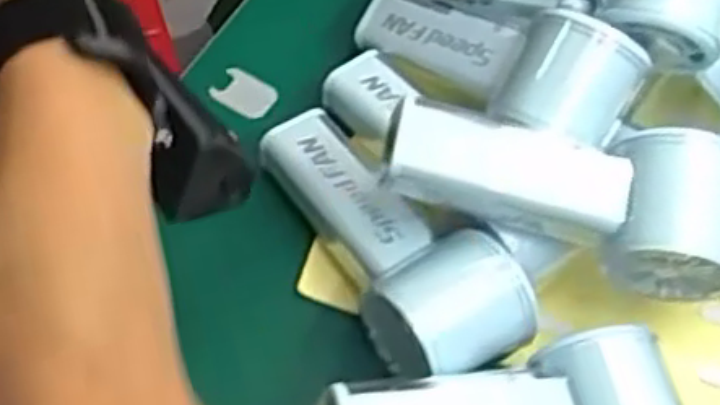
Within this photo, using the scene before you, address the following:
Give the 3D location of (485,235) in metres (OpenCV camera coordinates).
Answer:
(0.054, 0.014, 0.434)

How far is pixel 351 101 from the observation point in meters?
0.506

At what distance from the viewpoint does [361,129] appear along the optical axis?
0.507 meters

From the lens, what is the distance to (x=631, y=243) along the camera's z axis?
419 mm

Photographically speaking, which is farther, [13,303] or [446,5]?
[446,5]

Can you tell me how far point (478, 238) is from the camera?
43.4cm

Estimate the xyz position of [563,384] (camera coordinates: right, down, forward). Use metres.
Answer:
(0.082, 0.074, 0.412)

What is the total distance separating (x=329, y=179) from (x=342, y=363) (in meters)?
0.087

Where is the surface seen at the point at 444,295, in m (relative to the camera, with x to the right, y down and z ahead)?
(0.036, 0.040, 0.429)

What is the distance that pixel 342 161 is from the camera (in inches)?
18.57

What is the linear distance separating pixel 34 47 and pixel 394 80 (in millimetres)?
277

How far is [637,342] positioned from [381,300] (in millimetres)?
108

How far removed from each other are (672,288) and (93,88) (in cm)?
27.8

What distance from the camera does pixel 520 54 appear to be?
18.84 inches

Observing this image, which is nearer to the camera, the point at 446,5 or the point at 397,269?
the point at 397,269

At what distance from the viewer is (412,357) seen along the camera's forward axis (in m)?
0.418

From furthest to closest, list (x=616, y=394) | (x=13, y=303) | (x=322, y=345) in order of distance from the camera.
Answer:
(x=322, y=345)
(x=616, y=394)
(x=13, y=303)

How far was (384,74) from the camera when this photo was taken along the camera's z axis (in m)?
0.512

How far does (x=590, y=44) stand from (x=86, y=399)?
1.020 ft

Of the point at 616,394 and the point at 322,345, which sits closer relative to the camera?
the point at 616,394

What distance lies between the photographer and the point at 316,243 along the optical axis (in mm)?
477

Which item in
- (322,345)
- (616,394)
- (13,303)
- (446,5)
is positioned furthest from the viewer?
(446,5)

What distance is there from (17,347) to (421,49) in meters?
0.329
